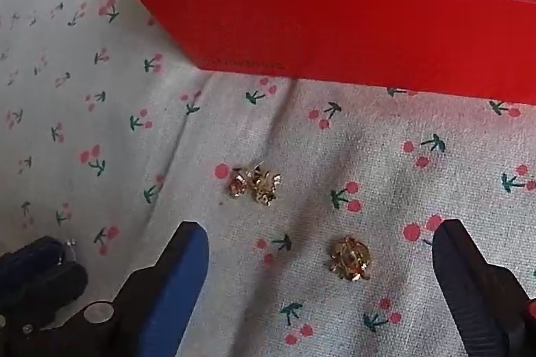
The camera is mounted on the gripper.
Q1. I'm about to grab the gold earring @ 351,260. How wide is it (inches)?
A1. 0.6 in

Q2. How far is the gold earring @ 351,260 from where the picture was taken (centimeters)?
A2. 13.7 cm

